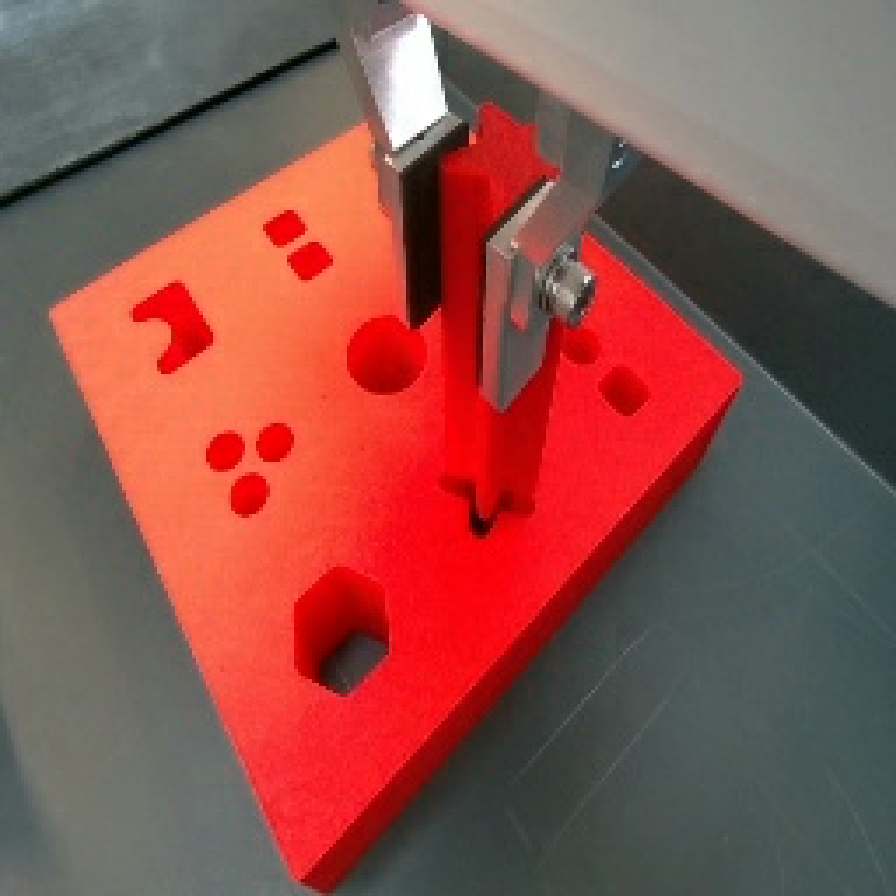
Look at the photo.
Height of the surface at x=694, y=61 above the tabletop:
7.9 inches
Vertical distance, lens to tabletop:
9.2 inches
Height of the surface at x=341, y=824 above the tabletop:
2.0 inches
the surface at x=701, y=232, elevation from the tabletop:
1.3 inches
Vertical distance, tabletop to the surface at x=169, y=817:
0.0 inches
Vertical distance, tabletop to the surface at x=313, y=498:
1.9 inches
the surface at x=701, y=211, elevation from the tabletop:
1.6 inches
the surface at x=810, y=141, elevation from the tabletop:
7.8 inches
